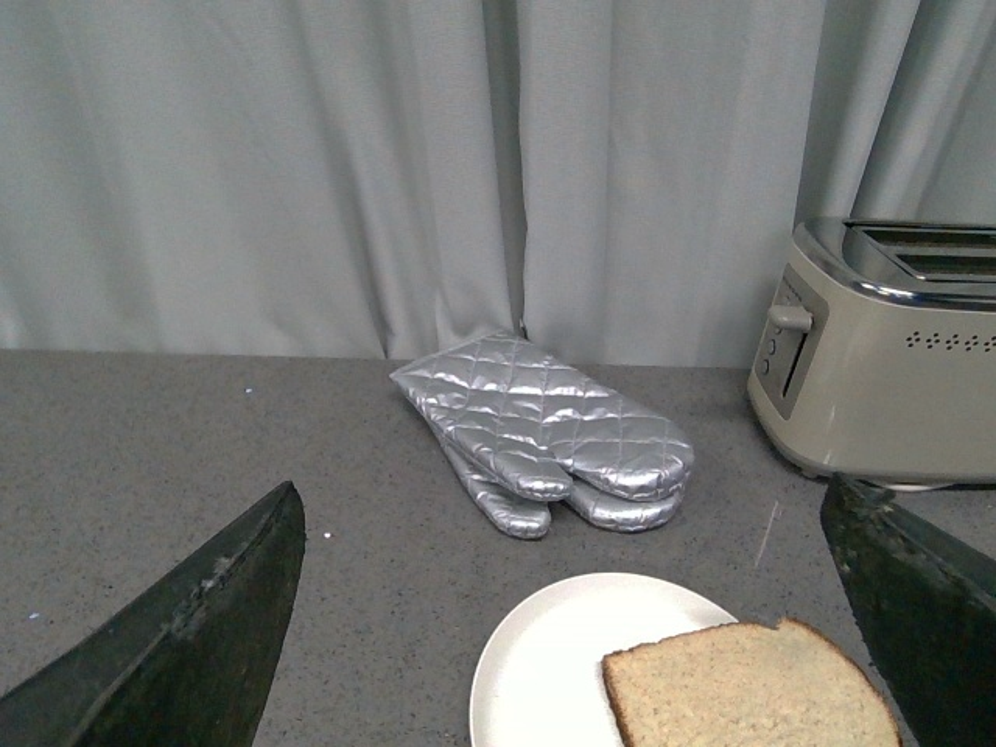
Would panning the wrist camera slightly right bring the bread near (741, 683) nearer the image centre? yes
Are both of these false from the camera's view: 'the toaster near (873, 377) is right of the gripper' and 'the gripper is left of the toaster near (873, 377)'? no
